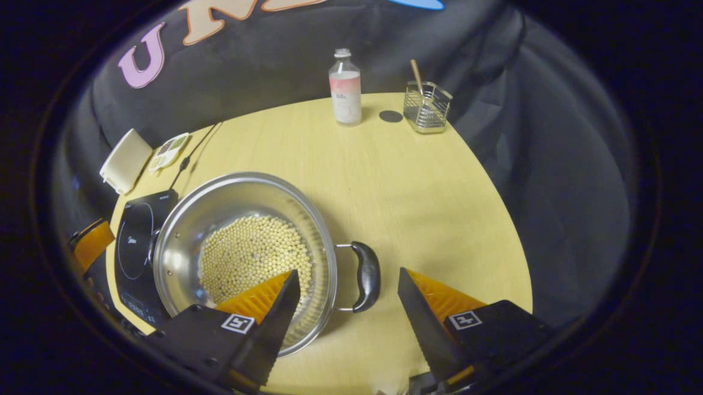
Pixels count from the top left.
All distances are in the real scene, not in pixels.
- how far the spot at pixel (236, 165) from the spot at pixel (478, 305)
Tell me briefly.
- ~43.0 centimeters
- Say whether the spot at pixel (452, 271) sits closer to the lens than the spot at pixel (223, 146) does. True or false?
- True
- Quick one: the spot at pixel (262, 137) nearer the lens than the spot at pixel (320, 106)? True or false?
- True
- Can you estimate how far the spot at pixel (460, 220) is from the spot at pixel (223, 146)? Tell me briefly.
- Estimated: 52.5 centimeters.
